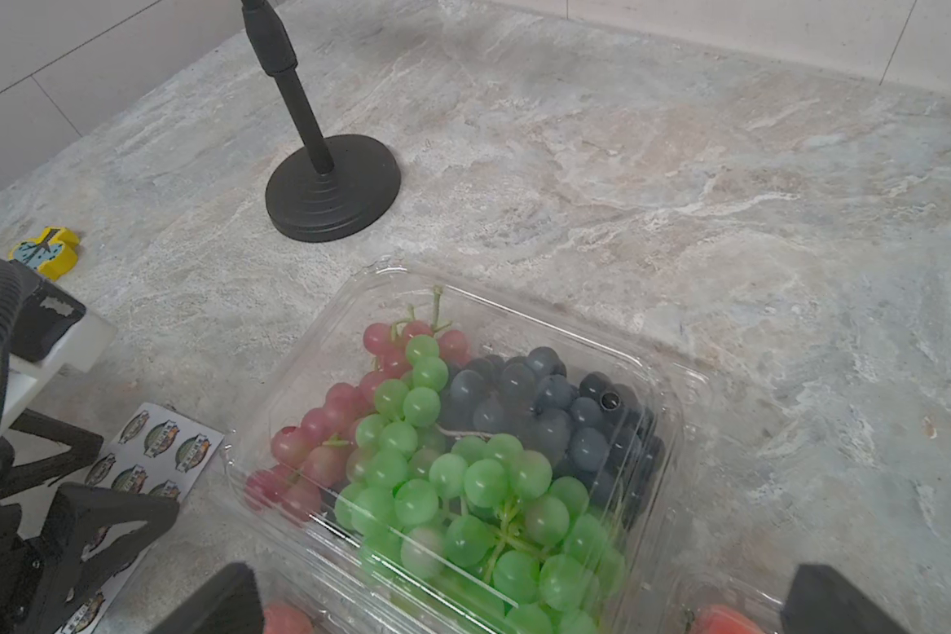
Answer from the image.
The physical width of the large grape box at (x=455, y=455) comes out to 274 mm.
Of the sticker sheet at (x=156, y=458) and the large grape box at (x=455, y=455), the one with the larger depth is the sticker sheet.
